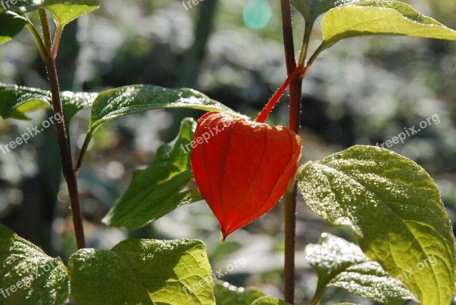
[INFO] the red physalis husk at x=244, y=163 physical width: 3.8 cm
[INFO] the green leaf at x=148, y=102 z-depth: 31.9 cm
[INFO] the stem holding red husk at x=277, y=96 depth estimate: 30.5 cm
[INFO] the stem holding red husk at x=277, y=96 size along longest axis: 2.9 cm
